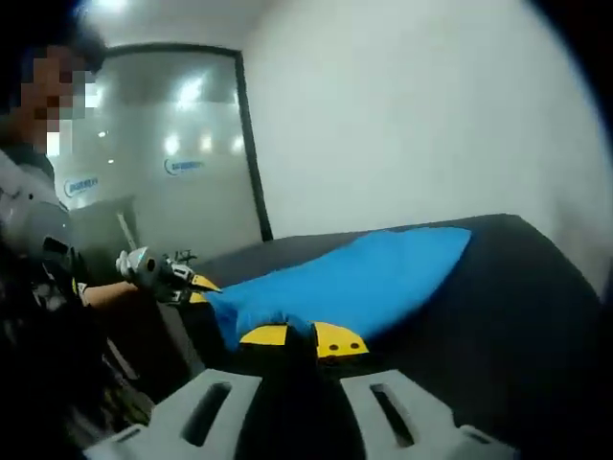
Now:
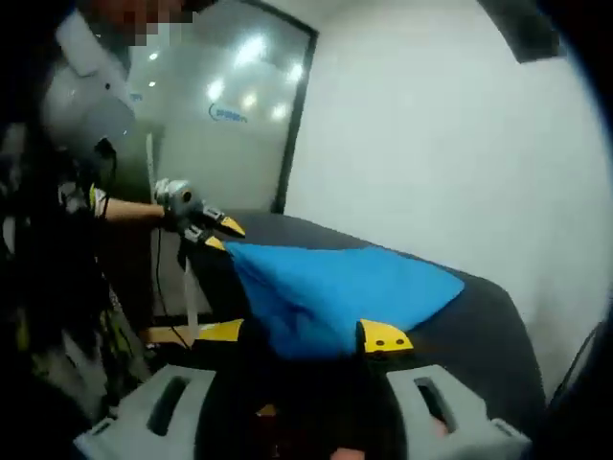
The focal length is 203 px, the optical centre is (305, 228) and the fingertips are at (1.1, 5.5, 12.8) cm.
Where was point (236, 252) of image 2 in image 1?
[215, 300]
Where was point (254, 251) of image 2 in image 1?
[233, 292]
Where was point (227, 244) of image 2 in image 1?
[207, 295]
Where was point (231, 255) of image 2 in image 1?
[212, 304]
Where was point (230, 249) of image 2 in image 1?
[210, 299]
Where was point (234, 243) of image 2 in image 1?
[212, 292]
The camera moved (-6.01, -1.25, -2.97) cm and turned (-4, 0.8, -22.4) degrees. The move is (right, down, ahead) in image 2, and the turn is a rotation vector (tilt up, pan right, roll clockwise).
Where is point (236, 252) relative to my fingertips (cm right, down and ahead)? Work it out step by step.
Match in image 1: (215, 300)
Lens distortion: too large to triangulate
Depth ≈ 31.8 cm
Right of the camera ≈ -11.4 cm
Down from the camera ≈ 3.9 cm
Offset = (right, down, depth) − fingertips = (-11.4, 3.9, 31.8) − (1.1, 5.5, 12.8) = (-12.5, -1.6, 19.0) cm
Would the fingertips close on that exact spot? no
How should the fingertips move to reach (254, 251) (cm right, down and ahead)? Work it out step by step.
Match in image 1: (233, 292)
Lens distortion: too large to triangulate
Depth ≈ 32.0 cm
Right of the camera ≈ -8.3 cm
Down from the camera ≈ 3.7 cm
Offset = (right, down, depth) − fingertips = (-8.3, 3.7, 32.0) − (1.1, 5.5, 12.8) = (-9.4, -1.8, 19.2) cm
Would the fingertips close on that exact spot? no
